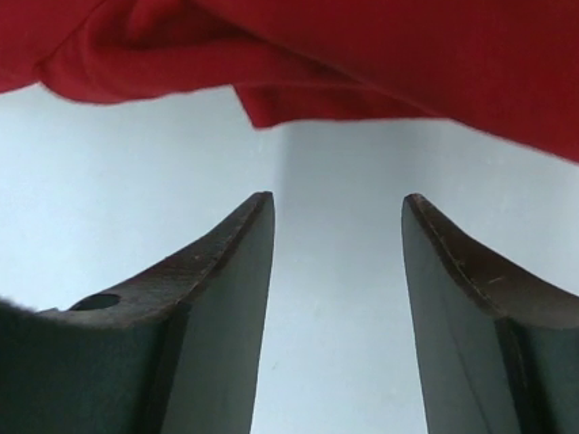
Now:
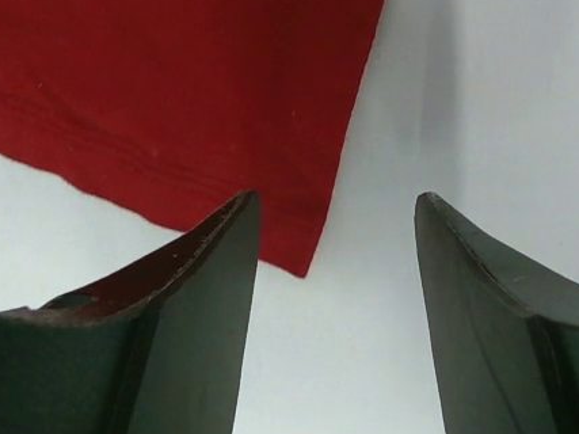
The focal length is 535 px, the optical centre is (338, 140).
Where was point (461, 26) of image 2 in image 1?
hidden
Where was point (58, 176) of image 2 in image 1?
hidden
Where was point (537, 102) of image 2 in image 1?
hidden
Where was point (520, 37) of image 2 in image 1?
hidden
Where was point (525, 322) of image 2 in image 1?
on the gripper
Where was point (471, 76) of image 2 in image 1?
hidden
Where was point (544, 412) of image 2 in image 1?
on the gripper
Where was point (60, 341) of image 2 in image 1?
on the gripper
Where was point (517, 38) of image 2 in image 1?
hidden
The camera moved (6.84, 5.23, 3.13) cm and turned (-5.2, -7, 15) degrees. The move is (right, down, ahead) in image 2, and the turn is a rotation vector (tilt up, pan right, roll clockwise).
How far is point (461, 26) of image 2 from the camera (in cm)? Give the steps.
In image 1: hidden, so can't triangulate
Depth ≈ 15.6 cm
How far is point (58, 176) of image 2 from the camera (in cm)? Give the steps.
In image 1: hidden, so can't triangulate
Depth ≈ 19.7 cm
